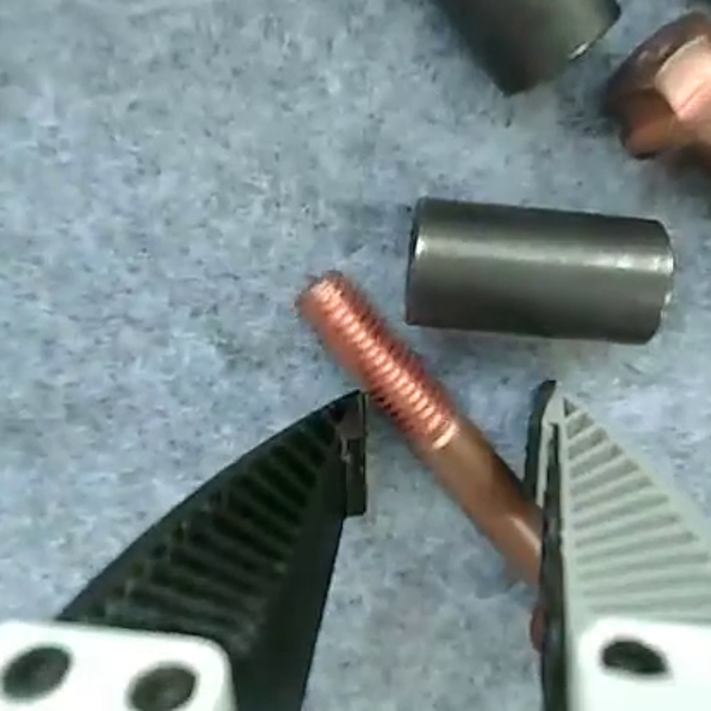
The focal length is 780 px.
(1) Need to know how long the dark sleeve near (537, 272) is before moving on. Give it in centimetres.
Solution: 3 centimetres
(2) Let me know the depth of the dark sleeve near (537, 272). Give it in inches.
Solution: 4 inches
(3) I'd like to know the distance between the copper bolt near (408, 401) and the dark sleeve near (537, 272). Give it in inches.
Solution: 1 inch
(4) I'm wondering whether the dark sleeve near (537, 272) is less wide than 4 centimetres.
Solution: yes
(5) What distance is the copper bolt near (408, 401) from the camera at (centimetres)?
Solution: 10 centimetres
